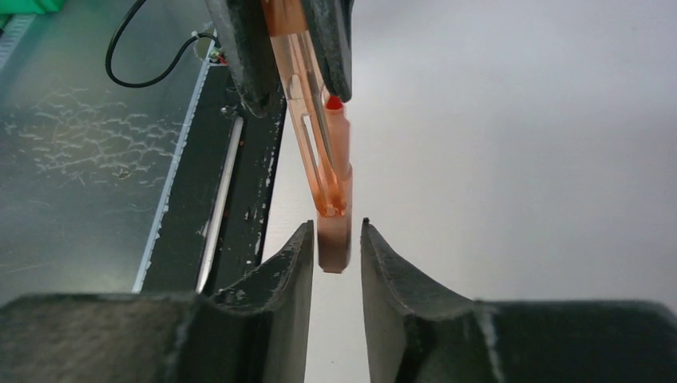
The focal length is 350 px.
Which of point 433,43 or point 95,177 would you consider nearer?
point 95,177

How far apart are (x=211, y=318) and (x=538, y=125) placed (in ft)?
1.454

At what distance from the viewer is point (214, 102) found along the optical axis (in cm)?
45.5

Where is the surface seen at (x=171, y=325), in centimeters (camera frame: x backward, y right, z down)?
(-3.3, -1.6, 1.3)

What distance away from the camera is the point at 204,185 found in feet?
1.316

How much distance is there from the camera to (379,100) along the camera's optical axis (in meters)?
0.435

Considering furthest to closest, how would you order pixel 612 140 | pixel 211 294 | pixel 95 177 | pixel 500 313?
pixel 95 177, pixel 612 140, pixel 211 294, pixel 500 313

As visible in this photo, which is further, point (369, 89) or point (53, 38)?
point (53, 38)

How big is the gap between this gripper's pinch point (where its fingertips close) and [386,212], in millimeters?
226

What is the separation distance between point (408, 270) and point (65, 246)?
0.443 metres

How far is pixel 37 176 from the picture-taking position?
43.4 centimetres

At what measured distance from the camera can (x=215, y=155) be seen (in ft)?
1.374

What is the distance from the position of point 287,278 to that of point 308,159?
0.039m

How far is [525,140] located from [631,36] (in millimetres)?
223

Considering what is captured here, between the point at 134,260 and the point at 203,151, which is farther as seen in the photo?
the point at 203,151

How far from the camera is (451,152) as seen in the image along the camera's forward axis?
393mm

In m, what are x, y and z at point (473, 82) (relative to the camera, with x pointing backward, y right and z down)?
(-0.434, 0.168, -0.138)

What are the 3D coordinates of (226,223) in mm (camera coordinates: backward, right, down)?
(-382, -128, 36)

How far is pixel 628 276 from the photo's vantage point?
0.318 metres

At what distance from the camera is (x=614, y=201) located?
0.350 meters

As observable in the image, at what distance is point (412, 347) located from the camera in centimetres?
5.2

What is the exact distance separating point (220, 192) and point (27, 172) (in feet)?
0.880

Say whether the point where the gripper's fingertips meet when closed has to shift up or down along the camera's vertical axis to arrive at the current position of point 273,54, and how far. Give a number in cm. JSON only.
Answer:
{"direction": "up", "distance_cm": 5.1}

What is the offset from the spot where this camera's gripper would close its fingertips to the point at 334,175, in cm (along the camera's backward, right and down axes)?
(3.7, -0.1, -2.2)

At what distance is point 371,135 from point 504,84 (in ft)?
0.590

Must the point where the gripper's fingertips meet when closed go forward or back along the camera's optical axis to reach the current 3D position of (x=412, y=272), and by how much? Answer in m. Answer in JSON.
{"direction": "back", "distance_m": 0.056}

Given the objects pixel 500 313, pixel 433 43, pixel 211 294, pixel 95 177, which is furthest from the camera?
pixel 433 43
